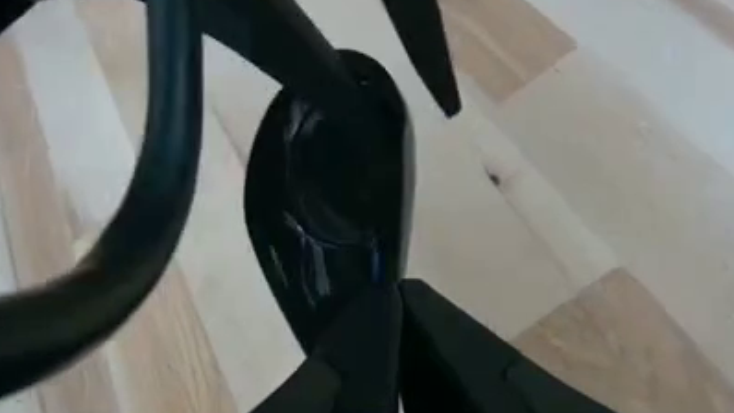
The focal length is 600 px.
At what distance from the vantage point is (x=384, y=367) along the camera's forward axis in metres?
0.072

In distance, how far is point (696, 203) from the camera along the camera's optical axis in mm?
188

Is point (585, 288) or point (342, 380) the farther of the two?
point (585, 288)

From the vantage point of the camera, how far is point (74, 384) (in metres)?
0.237

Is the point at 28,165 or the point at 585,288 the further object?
the point at 28,165

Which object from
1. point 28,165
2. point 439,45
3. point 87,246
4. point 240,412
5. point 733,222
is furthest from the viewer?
point 28,165

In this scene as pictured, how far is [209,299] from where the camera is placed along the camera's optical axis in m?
0.232

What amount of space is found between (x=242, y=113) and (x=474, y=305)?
0.138 meters

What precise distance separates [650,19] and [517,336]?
0.127 metres

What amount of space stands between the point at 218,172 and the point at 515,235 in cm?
13.0

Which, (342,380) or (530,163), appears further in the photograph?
(530,163)

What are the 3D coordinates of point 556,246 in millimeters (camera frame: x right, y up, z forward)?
(61, -13, 196)

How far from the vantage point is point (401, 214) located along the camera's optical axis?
0.129 meters

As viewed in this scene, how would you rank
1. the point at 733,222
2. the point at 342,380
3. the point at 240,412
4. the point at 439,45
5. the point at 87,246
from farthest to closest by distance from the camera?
the point at 87,246 → the point at 240,412 → the point at 733,222 → the point at 439,45 → the point at 342,380

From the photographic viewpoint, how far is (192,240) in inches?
9.79

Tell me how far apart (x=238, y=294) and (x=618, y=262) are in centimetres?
13.5

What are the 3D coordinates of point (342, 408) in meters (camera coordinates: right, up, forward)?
(-0.003, -0.021, 0.061)

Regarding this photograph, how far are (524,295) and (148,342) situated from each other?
145 mm

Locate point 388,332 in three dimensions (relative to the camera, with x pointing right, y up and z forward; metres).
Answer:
(0.003, -0.017, 0.083)

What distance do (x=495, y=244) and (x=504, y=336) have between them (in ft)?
0.103

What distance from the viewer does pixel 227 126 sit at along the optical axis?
26.9 centimetres

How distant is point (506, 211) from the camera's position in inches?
8.15

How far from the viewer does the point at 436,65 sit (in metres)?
0.123
